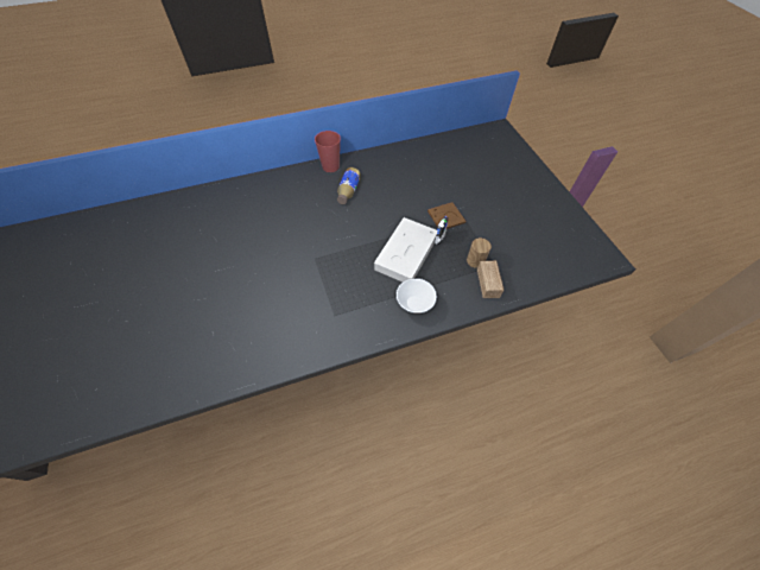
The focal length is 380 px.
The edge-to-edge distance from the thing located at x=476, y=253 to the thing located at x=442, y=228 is 0.093 m.
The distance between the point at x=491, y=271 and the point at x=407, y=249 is 0.239 m.
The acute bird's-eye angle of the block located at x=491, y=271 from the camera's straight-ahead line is 3 deg.
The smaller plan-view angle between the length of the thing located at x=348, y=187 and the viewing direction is 13 deg.
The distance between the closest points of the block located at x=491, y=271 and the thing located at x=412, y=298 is 0.138 m.
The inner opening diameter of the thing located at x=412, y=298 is 0.100 m.
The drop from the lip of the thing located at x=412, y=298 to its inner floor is 0.040 m.
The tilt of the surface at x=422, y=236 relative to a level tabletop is 0 deg.
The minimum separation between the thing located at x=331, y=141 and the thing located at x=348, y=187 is 0.049 m.
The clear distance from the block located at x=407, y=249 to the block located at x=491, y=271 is 0.147 m.
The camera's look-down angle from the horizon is 57 deg.
